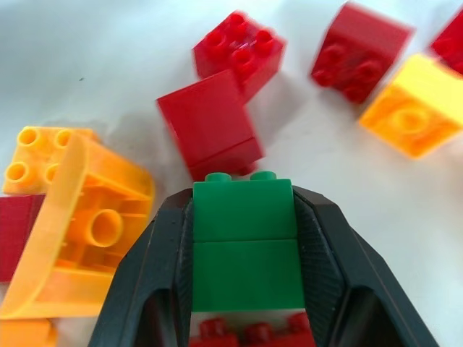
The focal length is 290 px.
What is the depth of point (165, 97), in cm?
11.6
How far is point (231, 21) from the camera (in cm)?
13.3
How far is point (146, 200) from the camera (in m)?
0.122
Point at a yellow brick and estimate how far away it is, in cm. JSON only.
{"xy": [415, 115], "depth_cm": 11.9}
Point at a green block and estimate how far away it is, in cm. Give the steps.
Location: (251, 210)
Endpoints: (243, 180), (245, 240)
Size in the image = sqrt((245 - 243)^2 + (240 - 180)^2) = 60 px
Real size: about 1.9 cm
Depth = focal length * real size / size in the image = 290 * 1.9 / 60 = 9.2 cm
